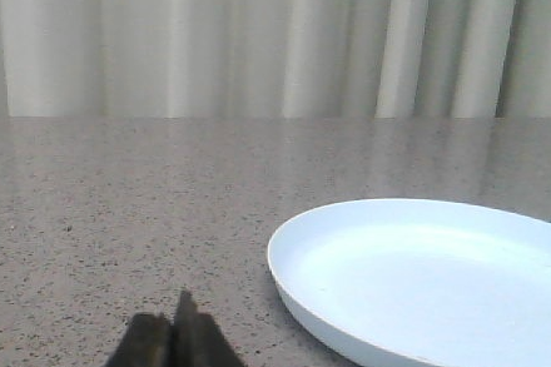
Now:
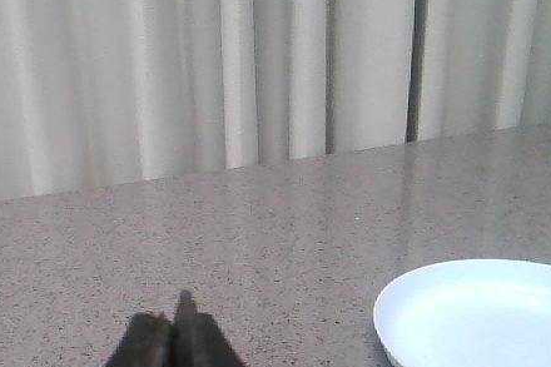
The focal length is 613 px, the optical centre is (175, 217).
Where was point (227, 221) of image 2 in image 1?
[376, 158]
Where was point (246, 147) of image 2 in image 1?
[403, 96]
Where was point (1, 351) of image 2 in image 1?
[119, 229]
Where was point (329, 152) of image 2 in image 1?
[499, 118]
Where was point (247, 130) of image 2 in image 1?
[408, 77]
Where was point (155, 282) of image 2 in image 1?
[291, 197]
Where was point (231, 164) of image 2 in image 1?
[381, 114]
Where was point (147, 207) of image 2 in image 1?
[284, 138]
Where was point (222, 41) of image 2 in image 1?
out of view
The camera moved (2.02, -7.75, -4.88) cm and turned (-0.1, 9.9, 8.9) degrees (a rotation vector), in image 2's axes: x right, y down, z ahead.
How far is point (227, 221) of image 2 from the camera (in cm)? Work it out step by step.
Match in image 1: (376, 158)
Lens distortion: small
Without the rotation = (376, 158) rotated by (0.1, -9.9, -8.9) degrees = (253, 138)
Disparity in y = 138 - 221 = -83 px
Pixels from centre = 138 - 217 = -79 px
Depth = (focal length · move down - pixels from centre · move ahead) / disparity = (613 · (-7.75) - (-79) · (-4.88)) / (-83) = (-4750.75 - 385.52) / (-83) = -5136.27 / (-83) = 61.9 cm
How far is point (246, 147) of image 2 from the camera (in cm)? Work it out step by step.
Match in image 1: (403, 96)
Lens distortion: small
Without the rotation = (403, 96) rotated by (0.1, -9.9, -8.9) degrees = (269, 76)
Disparity in y = 76 - 147 = -71 px
Pixels from centre = 76 - 217 = -141 px
Depth = (focal length · move down - pixels from centre · move ahead) / disparity = (613 · (-7.75) - (-141) · (-4.88)) / (-71) = (-4750.75 - 688.08) / (-71) = -5438.83 / (-71) = 76.6 cm
